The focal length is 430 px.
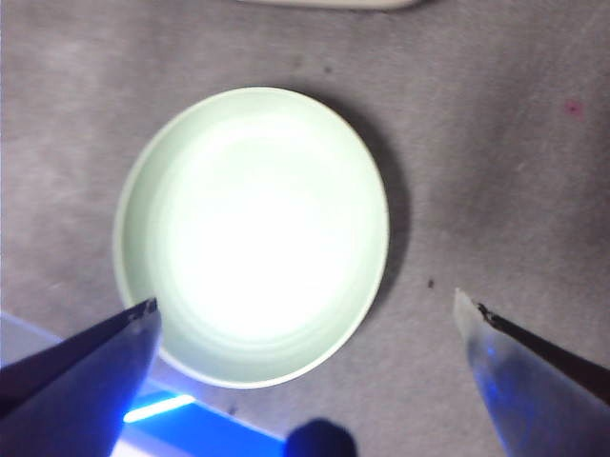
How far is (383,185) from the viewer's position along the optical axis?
0.29 metres

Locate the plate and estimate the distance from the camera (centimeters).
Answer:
[143,181], 31.6 centimeters

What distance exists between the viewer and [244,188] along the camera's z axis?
0.32 meters

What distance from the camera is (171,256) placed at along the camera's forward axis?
1.065 feet

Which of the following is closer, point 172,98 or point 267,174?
point 267,174

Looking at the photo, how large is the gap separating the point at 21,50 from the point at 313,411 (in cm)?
42.5

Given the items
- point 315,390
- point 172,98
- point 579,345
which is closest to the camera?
point 579,345

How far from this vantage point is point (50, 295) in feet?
1.21

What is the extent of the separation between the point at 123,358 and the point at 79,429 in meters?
0.02

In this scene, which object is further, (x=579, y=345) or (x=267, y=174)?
(x=267, y=174)

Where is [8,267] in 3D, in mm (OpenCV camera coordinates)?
(-273, 36, 386)

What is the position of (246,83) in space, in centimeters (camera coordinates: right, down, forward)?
(-5.1, -11.1, 33.0)

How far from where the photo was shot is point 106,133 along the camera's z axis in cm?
36.8

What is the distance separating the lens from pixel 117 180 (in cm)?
35.9

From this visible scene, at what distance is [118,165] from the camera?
1.181 feet

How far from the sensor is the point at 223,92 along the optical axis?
0.31 m

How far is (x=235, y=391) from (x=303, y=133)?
18.9 cm
